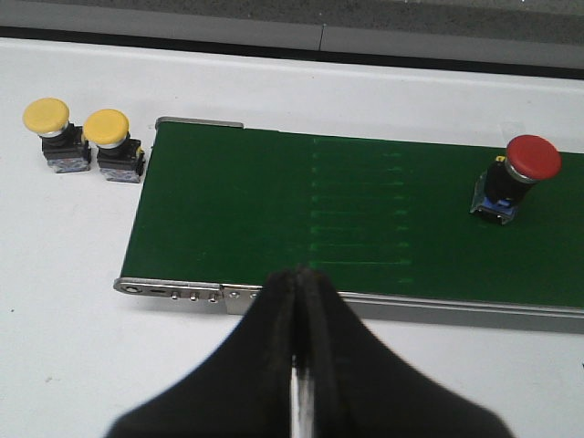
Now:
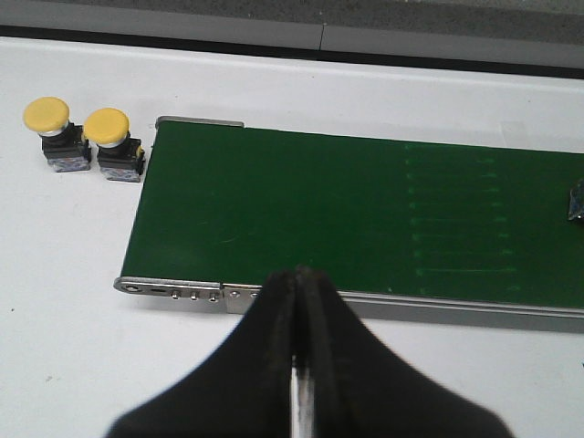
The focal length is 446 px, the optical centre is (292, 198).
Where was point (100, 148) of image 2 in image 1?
[100, 149]
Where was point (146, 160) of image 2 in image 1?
[146, 160]
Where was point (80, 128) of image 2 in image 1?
[80, 129]
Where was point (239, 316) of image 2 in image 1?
[239, 316]
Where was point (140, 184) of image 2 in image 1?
[139, 185]
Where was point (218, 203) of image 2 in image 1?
[217, 203]
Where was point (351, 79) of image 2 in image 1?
[351, 80]
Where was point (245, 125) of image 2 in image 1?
[245, 126]
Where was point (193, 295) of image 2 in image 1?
[193, 295]
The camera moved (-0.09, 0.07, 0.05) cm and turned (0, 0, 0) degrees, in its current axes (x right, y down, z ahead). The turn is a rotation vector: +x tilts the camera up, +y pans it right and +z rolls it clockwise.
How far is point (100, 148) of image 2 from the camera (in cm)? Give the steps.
Match in image 1: (100, 149)
Lens distortion: small
Corrected for the turn = (100, 149) rotated by (0, 0, 0) degrees = (100, 149)
Parallax in y = 149 - 148 = 1 px, too small to triangulate
Depth ≈ 41.3 cm
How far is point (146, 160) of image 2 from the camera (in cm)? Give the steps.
Match in image 1: (146, 160)
Lens distortion: small
Corrected for the turn = (146, 160) rotated by (0, 0, 0) degrees = (146, 160)
Parallax in x = 146 - 146 = 0 px, too small to triangulate
Depth ≈ 46.8 cm
